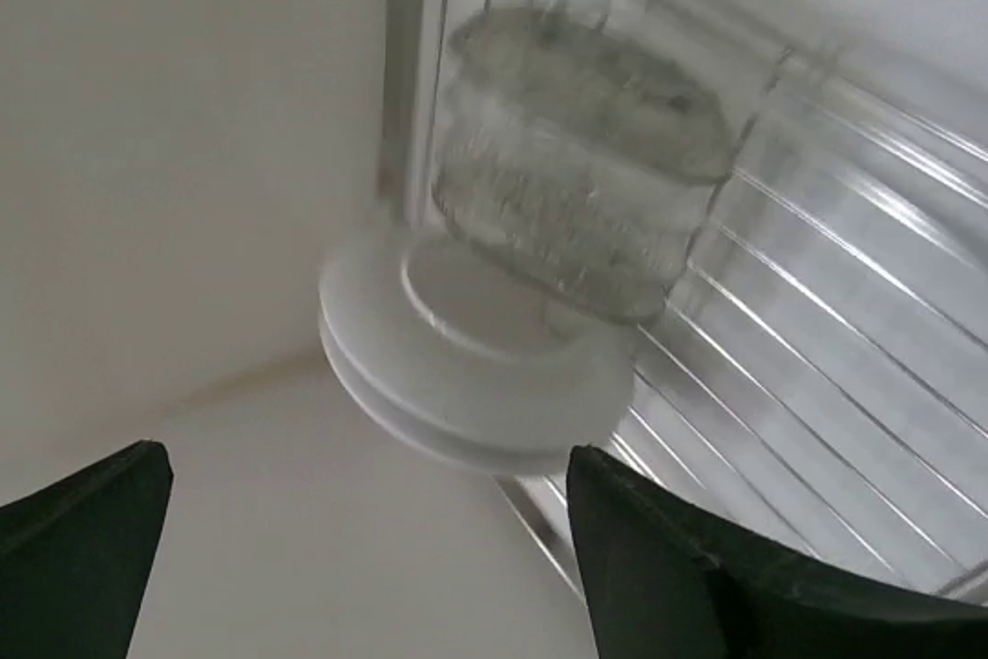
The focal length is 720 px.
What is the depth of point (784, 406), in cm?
39.0
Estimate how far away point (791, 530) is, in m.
0.417
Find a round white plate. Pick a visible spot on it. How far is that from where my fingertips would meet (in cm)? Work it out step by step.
Where the fingertips would meet: at (364, 460), depth ~ 14.9 cm
Round white plate: at (446, 336), depth ~ 38.4 cm
Ahead = object depth - fingertip depth = 38.4 - 14.9 = 23.5 cm
Right of the fingertips ~ 3.6 cm
Down from the fingertips ~ -4.0 cm
Total distance = sqrt(ahead**2 + right**2 + down**2) = sqrt(23.5**2 + 3.6**2 + (-4.0)**2) = 24.1 cm
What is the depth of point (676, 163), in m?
0.292
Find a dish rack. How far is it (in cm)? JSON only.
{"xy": [811, 404], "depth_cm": 37.6}
